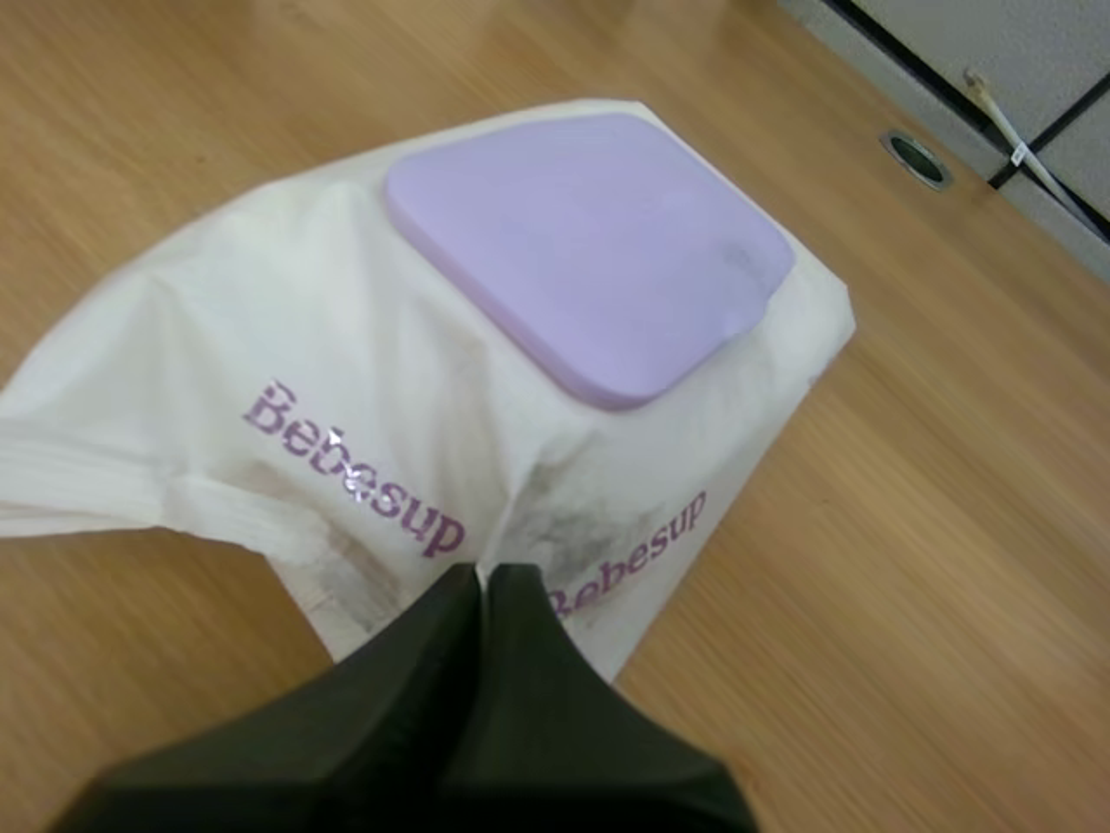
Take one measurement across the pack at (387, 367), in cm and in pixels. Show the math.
True size ≈ 13.3 cm
Endpoints: (185, 227), (684, 573)
Size in the image = sqrt((684 - 185)^2 + (573 - 227)^2) = 607 px
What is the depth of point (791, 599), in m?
0.224
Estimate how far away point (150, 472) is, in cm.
12.4
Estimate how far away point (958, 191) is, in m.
0.558
